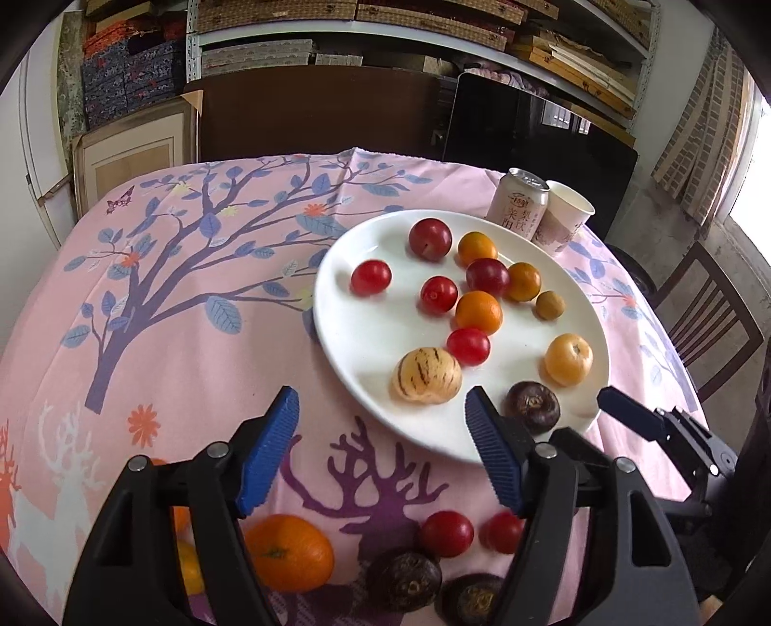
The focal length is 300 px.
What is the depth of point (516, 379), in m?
0.209
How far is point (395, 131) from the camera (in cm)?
87.6
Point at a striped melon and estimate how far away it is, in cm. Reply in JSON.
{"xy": [427, 375], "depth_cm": 15.9}
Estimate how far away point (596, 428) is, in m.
0.191
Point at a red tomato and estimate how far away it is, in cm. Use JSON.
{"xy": [369, 276], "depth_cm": 22.6}
